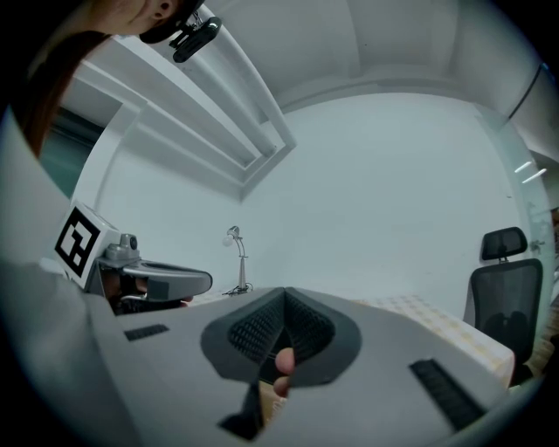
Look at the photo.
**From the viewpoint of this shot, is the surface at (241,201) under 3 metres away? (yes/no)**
yes

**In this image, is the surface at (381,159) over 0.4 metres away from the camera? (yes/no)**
yes

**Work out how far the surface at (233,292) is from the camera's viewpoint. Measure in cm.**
approximately 68.0 centimetres

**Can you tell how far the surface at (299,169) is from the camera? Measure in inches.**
approximately 37.3 inches

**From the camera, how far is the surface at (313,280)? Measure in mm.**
approximately 741 millimetres

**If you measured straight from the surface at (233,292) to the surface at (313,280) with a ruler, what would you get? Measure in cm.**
approximately 47.4 centimetres

